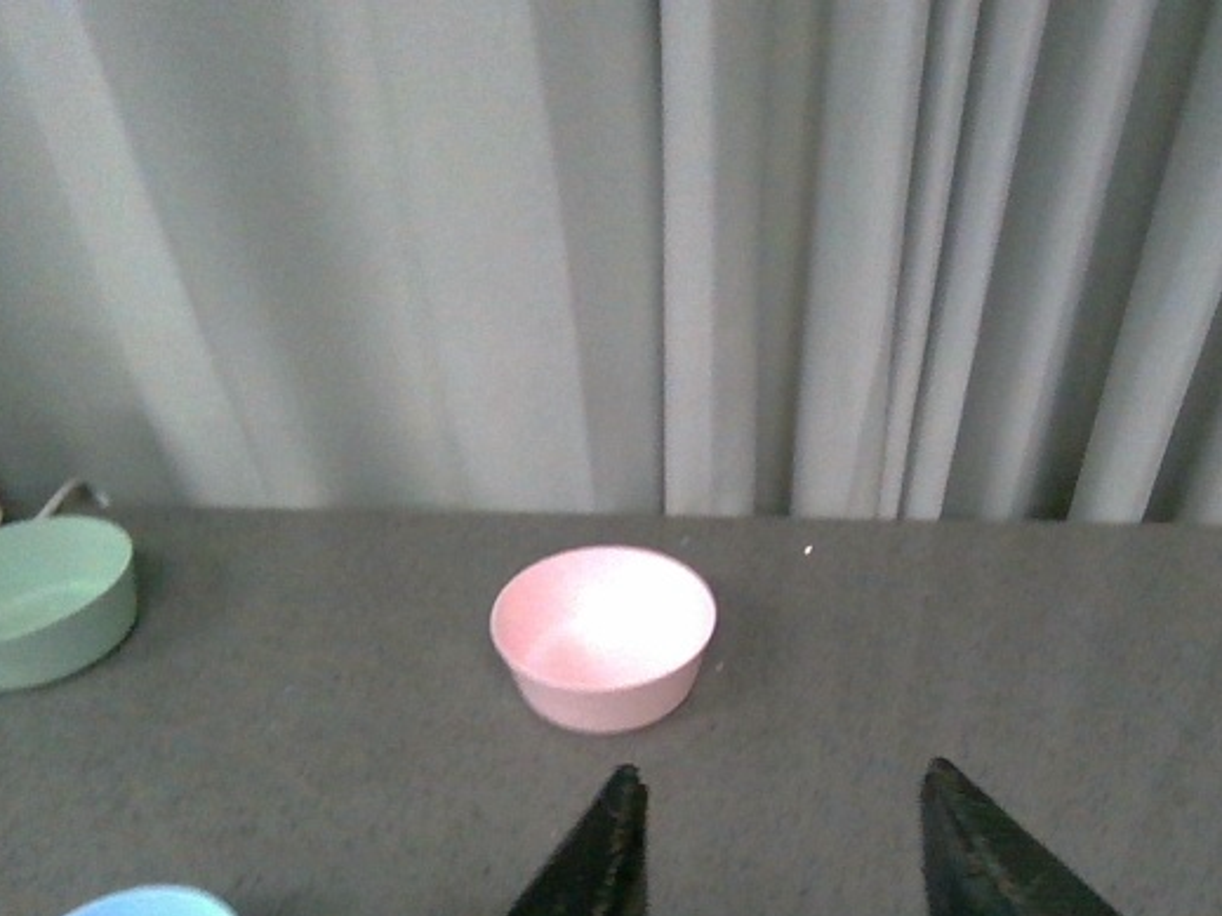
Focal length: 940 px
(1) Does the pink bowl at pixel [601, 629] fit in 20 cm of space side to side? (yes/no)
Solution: yes
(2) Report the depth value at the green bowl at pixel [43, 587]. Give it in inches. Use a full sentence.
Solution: The camera is separated from the green bowl at pixel [43, 587] by 22.7 in.
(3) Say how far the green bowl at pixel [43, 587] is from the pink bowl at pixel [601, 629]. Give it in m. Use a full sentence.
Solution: A string stretched from the green bowl at pixel [43, 587] to the pink bowl at pixel [601, 629] would measure 0.350 m.
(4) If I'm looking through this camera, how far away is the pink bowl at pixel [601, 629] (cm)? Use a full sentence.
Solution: The camera is separated from the pink bowl at pixel [601, 629] by 56.0 cm.
